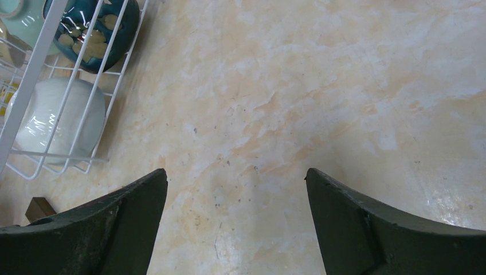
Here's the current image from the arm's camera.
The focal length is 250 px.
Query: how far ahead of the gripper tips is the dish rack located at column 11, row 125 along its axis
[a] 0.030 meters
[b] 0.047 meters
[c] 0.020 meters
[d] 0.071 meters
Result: [d]
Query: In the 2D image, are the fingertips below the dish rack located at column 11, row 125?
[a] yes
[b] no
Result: [a]
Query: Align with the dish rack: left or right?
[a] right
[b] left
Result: [b]
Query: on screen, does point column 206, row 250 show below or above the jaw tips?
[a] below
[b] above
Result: [a]
